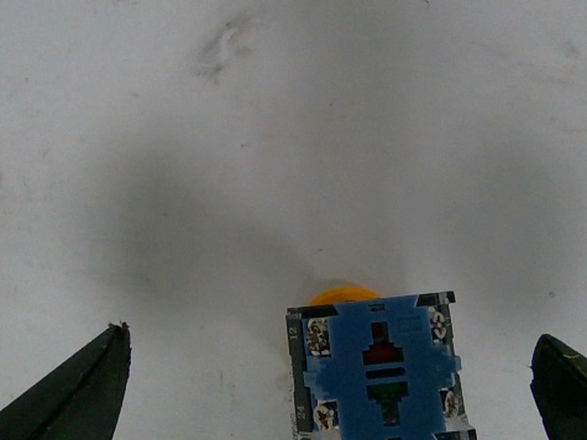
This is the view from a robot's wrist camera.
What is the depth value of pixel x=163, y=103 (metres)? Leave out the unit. 0.187
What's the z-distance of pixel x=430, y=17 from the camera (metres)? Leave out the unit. 0.193
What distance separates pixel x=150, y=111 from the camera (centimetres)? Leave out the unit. 18.7
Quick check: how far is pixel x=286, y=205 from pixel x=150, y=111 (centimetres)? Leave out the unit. 6.4
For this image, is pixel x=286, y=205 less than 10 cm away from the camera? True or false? false
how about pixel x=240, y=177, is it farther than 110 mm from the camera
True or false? true
